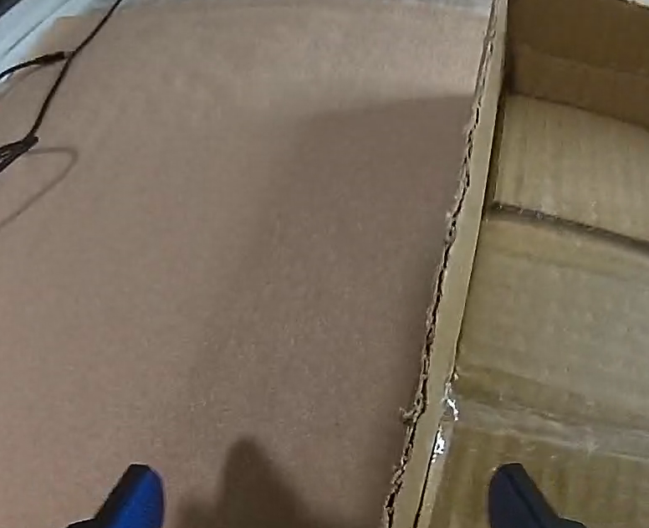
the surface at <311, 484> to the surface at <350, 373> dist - 4 cm
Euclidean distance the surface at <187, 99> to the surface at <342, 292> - 15 cm
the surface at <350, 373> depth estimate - 16 cm
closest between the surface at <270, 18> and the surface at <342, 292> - the surface at <342, 292>
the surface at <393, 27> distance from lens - 29 cm
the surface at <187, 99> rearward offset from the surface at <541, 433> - 12 cm
